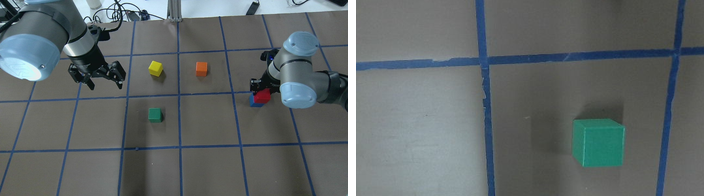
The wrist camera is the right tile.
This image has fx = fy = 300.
grip width for the green block @ (x=598, y=142):
6.4 centimetres.
viewer distance to the green block @ (x=598, y=142):
36.7 centimetres.
